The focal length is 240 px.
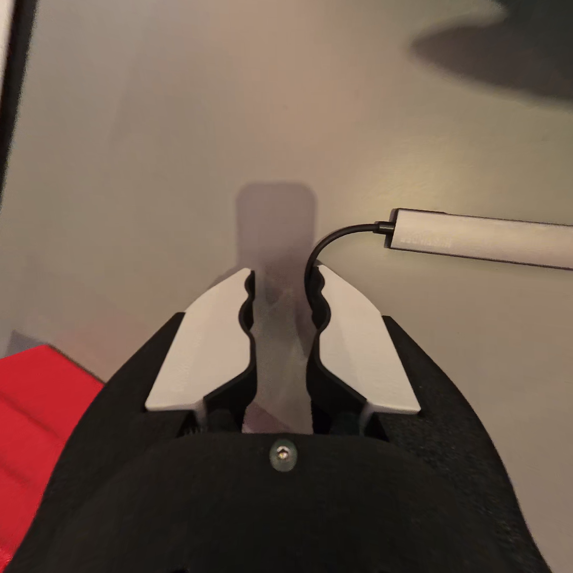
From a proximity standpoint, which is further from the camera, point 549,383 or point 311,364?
point 549,383

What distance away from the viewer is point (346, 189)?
13.6 centimetres

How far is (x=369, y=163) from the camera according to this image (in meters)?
0.130

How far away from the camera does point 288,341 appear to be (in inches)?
6.69

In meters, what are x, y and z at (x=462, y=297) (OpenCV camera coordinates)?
(0.102, 0.006, 0.139)

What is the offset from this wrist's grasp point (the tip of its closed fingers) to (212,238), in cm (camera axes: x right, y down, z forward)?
(-4.8, -2.4, 1.6)

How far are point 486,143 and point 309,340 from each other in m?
0.143

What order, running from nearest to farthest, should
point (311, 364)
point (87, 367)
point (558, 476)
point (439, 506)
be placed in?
1. point (439, 506)
2. point (311, 364)
3. point (558, 476)
4. point (87, 367)

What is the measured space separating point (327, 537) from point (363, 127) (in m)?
0.155

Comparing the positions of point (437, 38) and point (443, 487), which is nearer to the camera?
point (443, 487)

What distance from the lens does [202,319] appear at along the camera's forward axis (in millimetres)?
90

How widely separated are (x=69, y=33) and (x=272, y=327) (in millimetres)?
216

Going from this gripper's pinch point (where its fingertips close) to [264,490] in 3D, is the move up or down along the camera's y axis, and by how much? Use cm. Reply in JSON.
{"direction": "down", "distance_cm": 4.6}

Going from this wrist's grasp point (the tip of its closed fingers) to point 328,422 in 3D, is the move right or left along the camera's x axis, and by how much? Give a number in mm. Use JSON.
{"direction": "right", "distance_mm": 33}

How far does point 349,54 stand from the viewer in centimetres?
11.8

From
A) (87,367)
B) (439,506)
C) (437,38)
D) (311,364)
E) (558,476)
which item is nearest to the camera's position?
(439,506)

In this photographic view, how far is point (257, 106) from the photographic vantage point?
5.23 inches

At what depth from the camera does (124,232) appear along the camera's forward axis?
17.2 cm

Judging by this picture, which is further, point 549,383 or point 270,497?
point 549,383

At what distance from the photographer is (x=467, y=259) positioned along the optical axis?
133mm

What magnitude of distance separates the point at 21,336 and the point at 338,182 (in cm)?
31.2

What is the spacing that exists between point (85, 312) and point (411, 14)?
0.284 metres

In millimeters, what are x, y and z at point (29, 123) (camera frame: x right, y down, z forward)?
(-174, -111, 163)

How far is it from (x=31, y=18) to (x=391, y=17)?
208 millimetres

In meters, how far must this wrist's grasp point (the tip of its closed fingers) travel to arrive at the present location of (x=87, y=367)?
0.212

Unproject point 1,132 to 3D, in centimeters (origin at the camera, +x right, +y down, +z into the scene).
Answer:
(-20.3, -11.0, 17.1)

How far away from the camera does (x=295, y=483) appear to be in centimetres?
4.5
